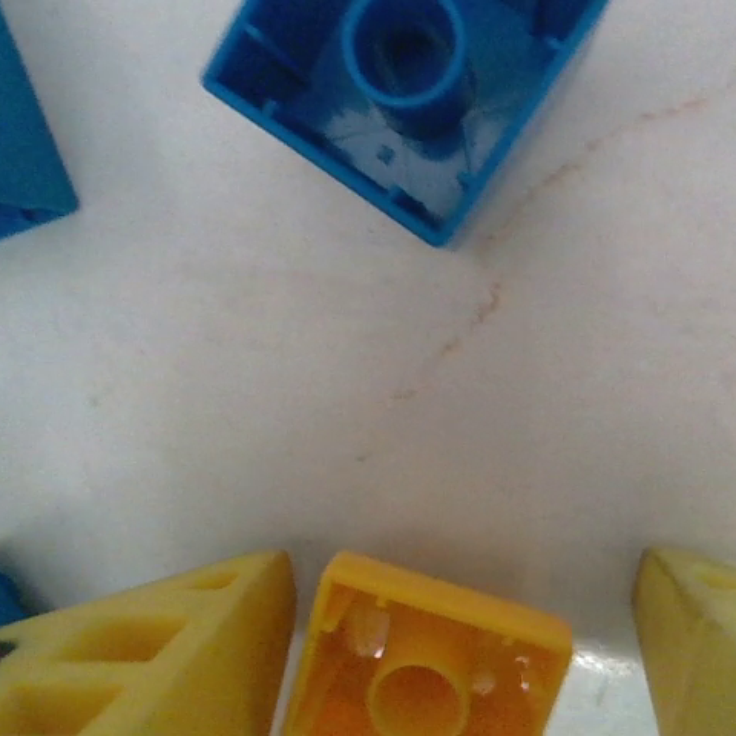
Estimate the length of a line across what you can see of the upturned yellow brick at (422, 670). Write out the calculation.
Real size ≈ 3.3 cm
Opposite edges: (307, 642), (555, 703)
Size in the image = sqrt((555 - 307)^2 + (703 - 642)^2) = 255 px
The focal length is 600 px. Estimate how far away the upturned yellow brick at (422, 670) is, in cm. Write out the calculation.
Distance = focal length * real size / size in the image = 600 * 3.3 / 255 = 7.8 cm
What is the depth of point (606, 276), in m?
0.086
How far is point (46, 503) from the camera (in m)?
0.099
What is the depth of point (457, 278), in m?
0.088
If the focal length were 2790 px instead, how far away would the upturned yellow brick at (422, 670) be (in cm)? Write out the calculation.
Distance = focal length * real size / size in the image = 2790 * 3.3 / 255 = 36.1 cm
